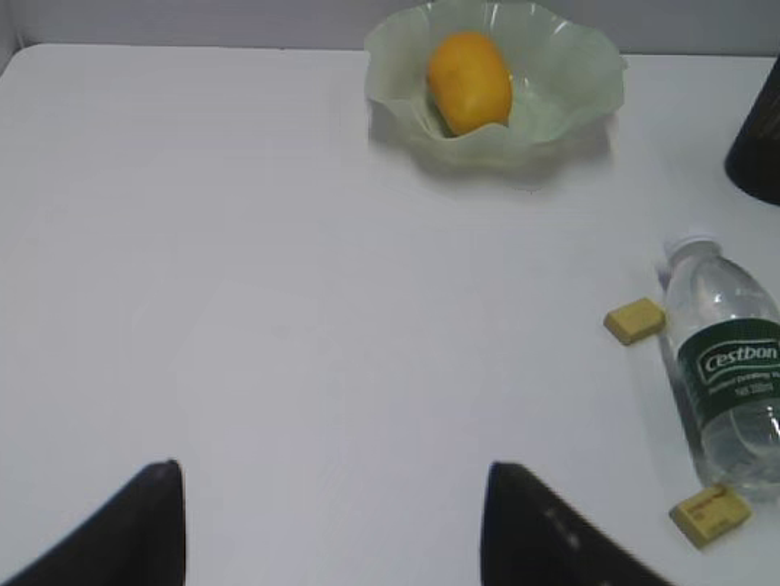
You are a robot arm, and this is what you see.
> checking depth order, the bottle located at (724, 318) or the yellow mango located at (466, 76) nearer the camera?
bottle
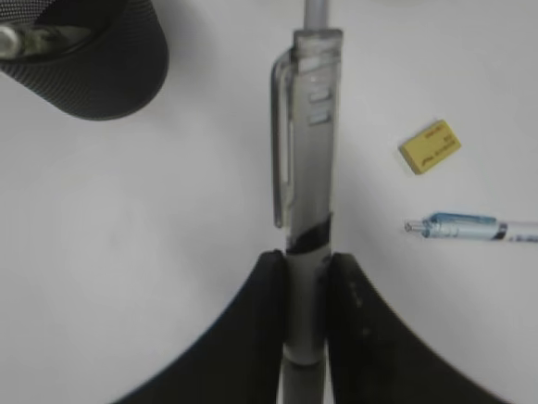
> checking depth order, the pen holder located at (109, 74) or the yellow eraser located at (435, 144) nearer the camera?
pen holder
